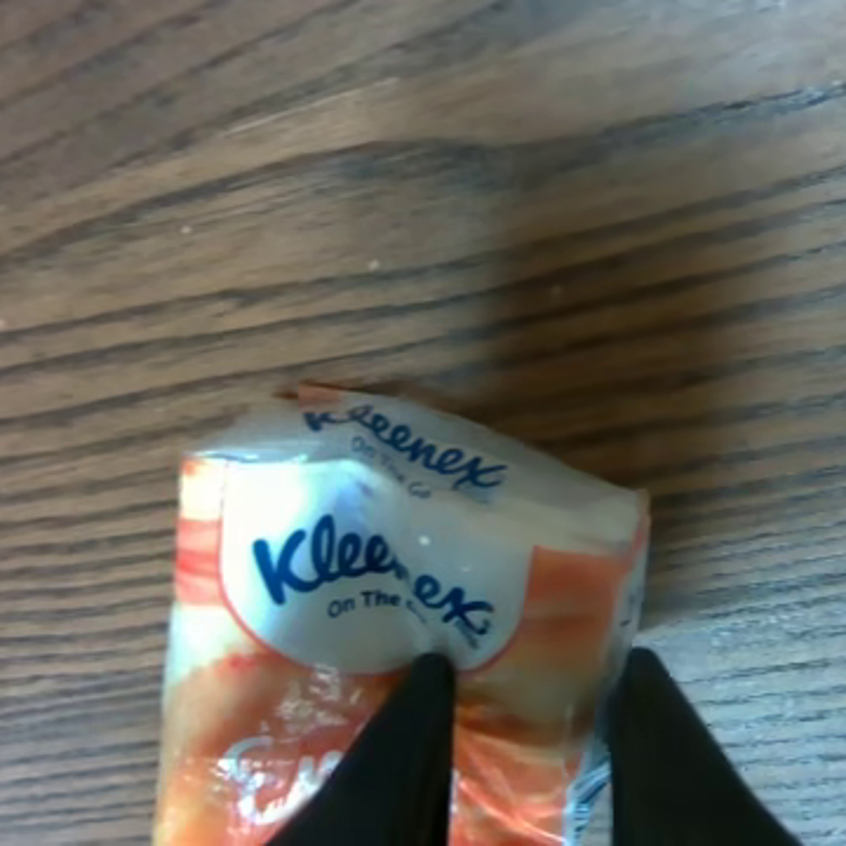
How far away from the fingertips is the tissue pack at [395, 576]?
about 0.9 inches
